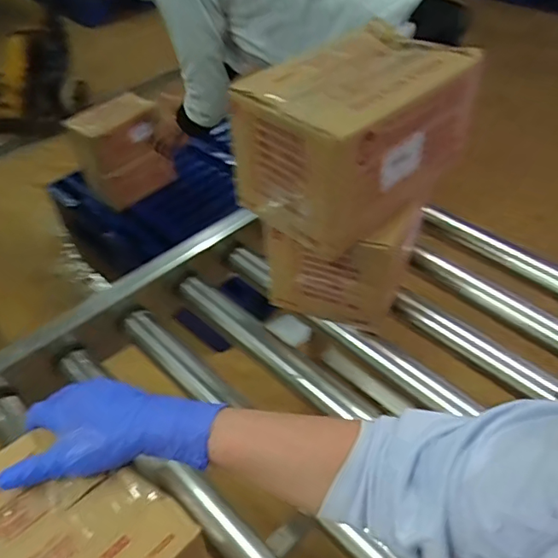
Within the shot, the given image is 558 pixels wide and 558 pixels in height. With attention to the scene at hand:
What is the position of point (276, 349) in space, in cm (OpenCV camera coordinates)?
(-0.4, 9.5, 69.5)

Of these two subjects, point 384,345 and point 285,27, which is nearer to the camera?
point 384,345

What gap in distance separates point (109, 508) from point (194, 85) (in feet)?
3.194

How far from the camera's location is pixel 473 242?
85.7cm

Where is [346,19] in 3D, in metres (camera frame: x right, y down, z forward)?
(0.132, -0.506, 1.008)

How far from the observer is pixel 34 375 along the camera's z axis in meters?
0.673

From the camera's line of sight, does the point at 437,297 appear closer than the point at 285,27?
Yes

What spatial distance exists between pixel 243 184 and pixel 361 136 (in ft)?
0.574

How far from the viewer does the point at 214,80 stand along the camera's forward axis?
1.134 m

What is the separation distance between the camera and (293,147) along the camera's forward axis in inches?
20.51

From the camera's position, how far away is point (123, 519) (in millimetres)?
384

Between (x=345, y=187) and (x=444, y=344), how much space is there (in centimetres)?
31.0

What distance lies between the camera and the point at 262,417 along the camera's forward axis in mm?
406

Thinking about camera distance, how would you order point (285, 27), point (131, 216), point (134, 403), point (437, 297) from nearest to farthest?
1. point (134, 403)
2. point (437, 297)
3. point (285, 27)
4. point (131, 216)

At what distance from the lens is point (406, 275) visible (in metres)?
0.819

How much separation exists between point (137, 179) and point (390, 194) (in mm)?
1350

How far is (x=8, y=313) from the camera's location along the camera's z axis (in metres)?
2.002

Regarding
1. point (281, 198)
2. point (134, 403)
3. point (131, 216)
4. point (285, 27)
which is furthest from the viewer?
point (131, 216)

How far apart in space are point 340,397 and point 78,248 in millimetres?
1590

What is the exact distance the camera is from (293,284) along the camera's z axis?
0.705 meters

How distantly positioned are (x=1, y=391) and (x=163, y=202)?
1.299 metres

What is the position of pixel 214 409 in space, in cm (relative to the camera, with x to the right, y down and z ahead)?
(-5.1, 10.3, 40.9)

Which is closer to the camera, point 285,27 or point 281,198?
point 281,198
